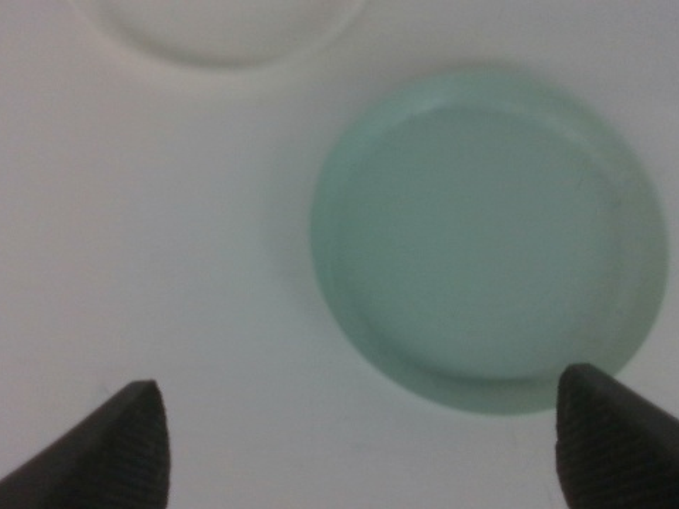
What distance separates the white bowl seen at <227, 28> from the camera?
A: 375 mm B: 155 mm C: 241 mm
A
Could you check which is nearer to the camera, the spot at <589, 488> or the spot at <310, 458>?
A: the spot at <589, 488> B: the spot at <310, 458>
A
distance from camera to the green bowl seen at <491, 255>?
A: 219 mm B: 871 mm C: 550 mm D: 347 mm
D
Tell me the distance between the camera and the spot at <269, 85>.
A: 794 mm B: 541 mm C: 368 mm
C
